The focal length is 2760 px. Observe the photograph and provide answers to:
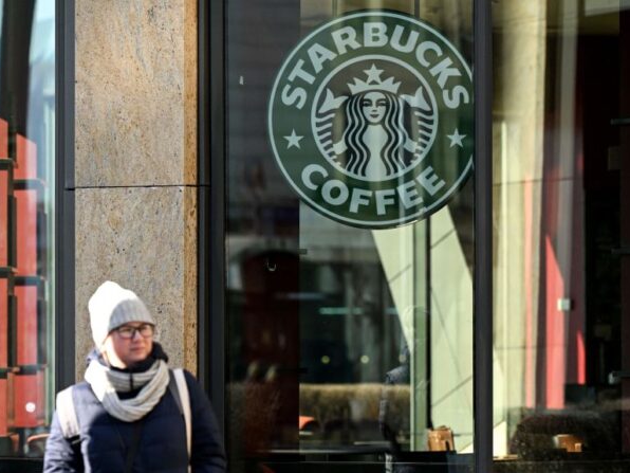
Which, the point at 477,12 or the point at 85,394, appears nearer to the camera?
the point at 85,394

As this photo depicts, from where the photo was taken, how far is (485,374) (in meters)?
14.7

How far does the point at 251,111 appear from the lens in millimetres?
14892

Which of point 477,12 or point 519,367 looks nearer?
point 477,12

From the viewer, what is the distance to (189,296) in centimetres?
1432

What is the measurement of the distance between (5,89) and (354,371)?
106 inches

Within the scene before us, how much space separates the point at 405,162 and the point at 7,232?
2327 millimetres

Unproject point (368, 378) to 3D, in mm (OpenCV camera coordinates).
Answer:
(327, 867, 16874)

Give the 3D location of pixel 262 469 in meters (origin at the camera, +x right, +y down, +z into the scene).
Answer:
(-0.28, 1.26, 14.95)

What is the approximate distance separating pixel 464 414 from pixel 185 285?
1.96 metres

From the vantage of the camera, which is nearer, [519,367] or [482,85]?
[482,85]

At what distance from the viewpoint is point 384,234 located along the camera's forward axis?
15381 mm

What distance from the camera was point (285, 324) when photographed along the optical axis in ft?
49.8

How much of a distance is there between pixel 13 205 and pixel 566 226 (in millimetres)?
8773

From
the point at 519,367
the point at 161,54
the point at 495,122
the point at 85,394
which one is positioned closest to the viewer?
the point at 85,394

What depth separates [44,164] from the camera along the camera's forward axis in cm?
1540

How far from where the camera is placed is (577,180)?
74.0 feet

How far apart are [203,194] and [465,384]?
1887mm

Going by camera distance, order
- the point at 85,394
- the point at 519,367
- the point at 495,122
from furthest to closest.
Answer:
the point at 519,367 > the point at 495,122 > the point at 85,394

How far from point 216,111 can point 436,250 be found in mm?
1944

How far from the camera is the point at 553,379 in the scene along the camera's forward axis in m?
23.4

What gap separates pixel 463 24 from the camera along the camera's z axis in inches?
588

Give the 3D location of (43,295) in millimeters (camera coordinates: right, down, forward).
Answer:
(-1514, 330, 15390)
